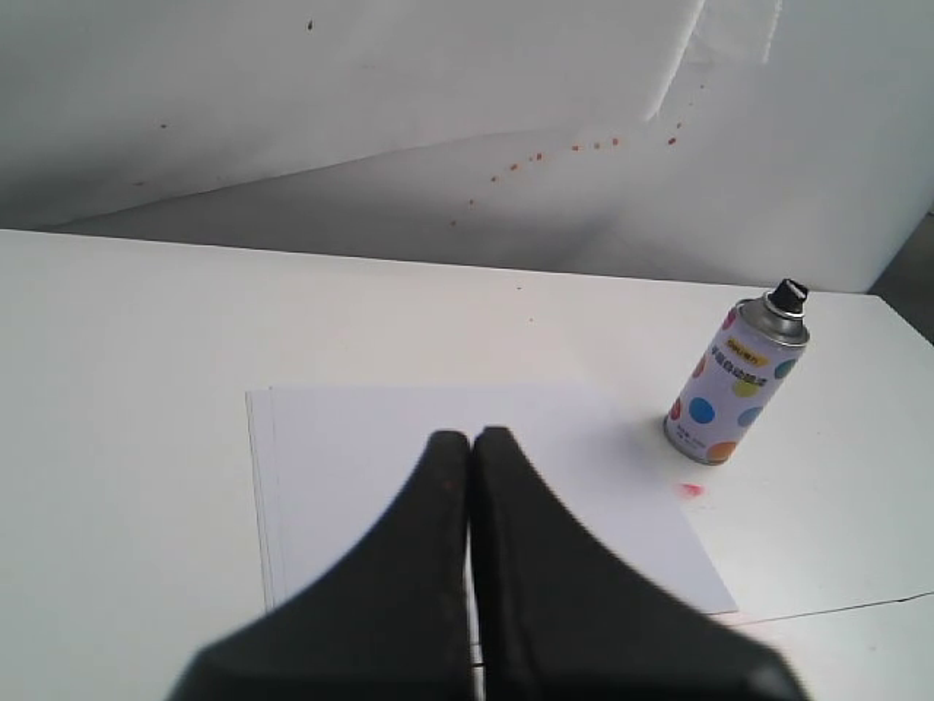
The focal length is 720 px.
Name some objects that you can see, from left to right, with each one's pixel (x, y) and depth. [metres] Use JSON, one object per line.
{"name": "white paper sheet", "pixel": [330, 462], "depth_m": 0.506}
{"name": "spray paint can", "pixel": [759, 342], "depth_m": 0.538}

